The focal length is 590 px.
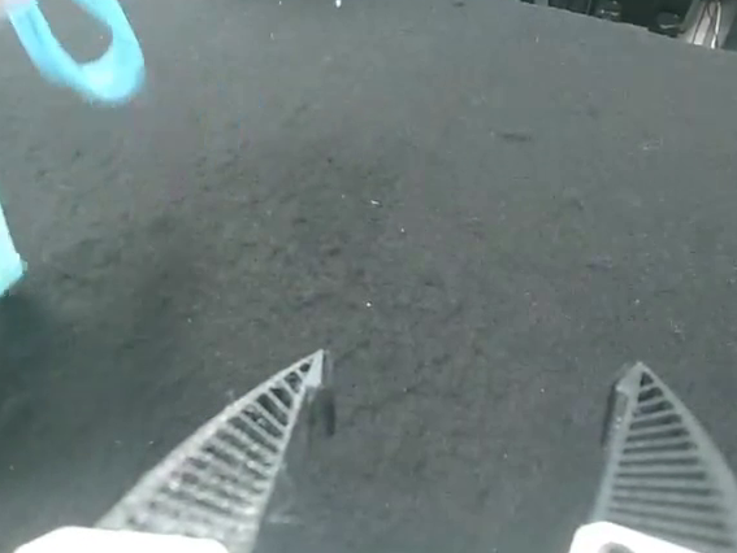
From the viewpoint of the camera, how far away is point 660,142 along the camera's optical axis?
308 millimetres

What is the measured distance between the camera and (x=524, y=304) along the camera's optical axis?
0.263 metres

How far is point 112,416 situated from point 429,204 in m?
0.171

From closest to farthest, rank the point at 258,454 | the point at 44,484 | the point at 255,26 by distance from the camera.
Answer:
1. the point at 258,454
2. the point at 44,484
3. the point at 255,26

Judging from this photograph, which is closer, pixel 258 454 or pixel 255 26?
pixel 258 454

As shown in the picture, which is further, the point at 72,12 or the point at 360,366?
the point at 72,12

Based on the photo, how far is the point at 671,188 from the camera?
11.55 inches

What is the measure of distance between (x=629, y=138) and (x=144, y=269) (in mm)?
255

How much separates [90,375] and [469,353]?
0.162 m

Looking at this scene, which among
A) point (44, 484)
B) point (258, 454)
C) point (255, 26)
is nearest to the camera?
point (258, 454)

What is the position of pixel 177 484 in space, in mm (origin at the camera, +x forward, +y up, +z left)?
(92, -32, 30)

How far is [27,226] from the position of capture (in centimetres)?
29.1

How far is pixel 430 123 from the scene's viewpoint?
0.318 m

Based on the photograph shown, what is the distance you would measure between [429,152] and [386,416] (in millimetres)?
142

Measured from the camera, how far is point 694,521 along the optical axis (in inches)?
3.19

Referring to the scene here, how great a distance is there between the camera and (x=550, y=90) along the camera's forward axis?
329 mm

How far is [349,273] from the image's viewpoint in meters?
0.275

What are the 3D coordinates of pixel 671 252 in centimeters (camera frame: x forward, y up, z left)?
(27.5, 1.1, -14.2)

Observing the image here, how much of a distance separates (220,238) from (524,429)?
164 millimetres

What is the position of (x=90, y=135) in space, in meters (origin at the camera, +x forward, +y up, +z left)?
(0.319, 0.076, 0.150)

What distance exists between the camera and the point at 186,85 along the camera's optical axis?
0.336 metres

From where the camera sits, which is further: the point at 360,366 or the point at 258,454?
the point at 360,366

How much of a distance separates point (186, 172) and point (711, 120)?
0.280m
